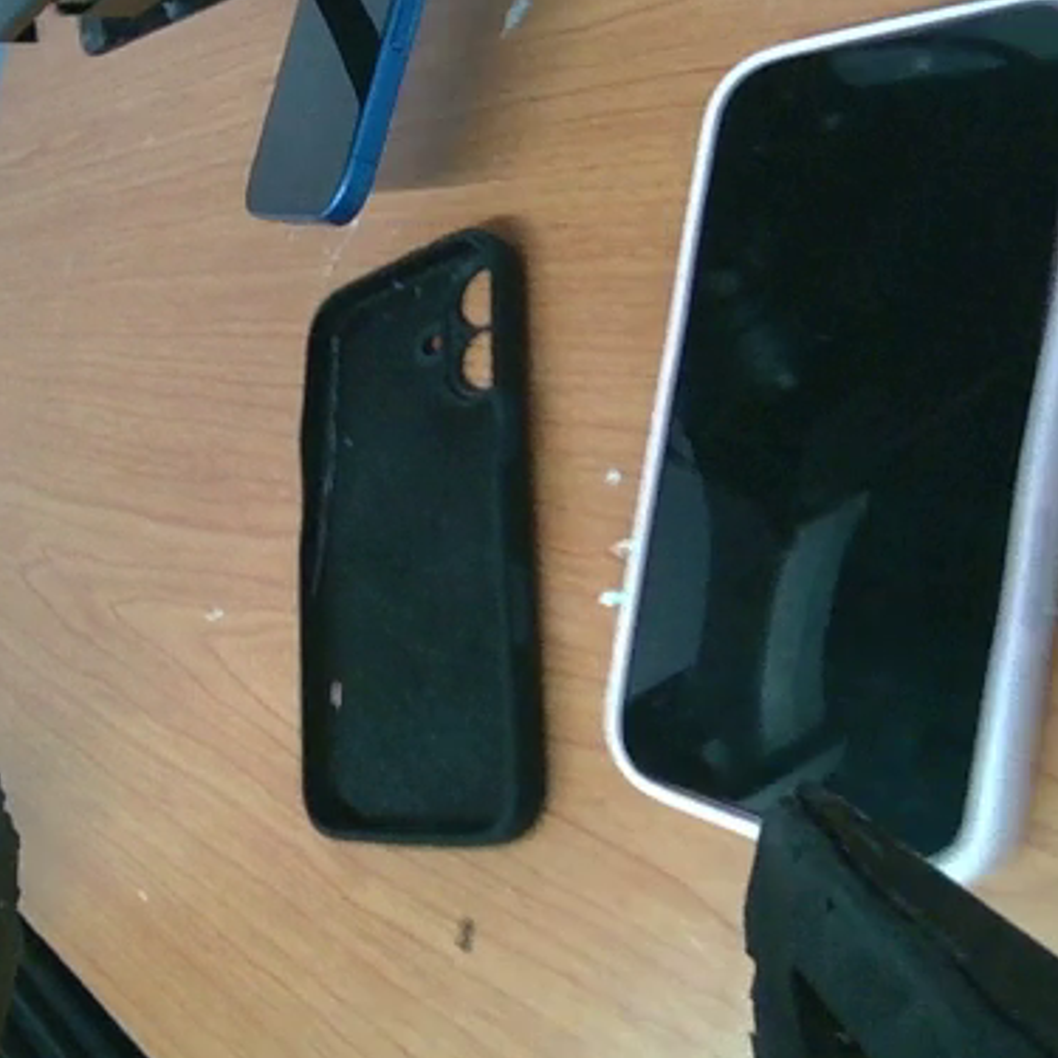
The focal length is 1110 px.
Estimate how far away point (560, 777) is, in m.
0.242
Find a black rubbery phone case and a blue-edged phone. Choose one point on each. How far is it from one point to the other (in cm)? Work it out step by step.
Black rubbery phone case: at (421, 715), depth ≈ 27.0 cm
Blue-edged phone: at (339, 77), depth ≈ 29.0 cm
Difference in the image plane ≈ 16.4 cm
Depth difference = 29.0 - 27.0 = 2.0 cm
Total distance = sqrt(difference in the image plane^2 + depth difference^2) = sqrt(16.4^2 + 2.0^2) = 16.5 cm
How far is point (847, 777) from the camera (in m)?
0.184
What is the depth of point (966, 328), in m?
0.184
